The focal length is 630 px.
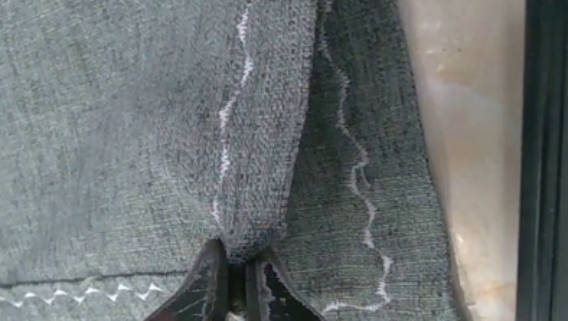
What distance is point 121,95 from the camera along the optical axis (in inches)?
8.08

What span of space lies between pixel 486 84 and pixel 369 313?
2.93 inches

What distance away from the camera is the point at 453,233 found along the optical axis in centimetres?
17.3

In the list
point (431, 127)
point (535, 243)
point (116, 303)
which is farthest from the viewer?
point (116, 303)

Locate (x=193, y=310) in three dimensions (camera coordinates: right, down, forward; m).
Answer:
(-0.014, 0.024, 0.098)

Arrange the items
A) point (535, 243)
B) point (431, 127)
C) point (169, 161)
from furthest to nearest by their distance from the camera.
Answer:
point (169, 161)
point (431, 127)
point (535, 243)

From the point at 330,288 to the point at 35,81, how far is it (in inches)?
4.98

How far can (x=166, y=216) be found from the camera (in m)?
0.20

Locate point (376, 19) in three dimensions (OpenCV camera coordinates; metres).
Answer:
(0.024, -0.037, 0.165)

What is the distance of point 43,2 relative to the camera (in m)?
0.21

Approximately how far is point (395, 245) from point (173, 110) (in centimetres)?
7.8

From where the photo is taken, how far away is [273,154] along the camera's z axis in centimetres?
15.3

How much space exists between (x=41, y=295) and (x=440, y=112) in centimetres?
16.8

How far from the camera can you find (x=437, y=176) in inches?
6.73

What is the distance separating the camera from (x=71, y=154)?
0.726 ft

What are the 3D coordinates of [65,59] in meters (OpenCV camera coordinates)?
(-0.075, -0.035, 0.211)

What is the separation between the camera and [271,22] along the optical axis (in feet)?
0.55

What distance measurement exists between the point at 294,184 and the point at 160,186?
0.149 feet

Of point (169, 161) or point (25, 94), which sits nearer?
point (169, 161)

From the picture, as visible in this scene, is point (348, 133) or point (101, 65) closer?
point (348, 133)

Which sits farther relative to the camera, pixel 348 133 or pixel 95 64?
pixel 95 64

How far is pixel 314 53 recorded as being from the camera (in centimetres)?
17.4
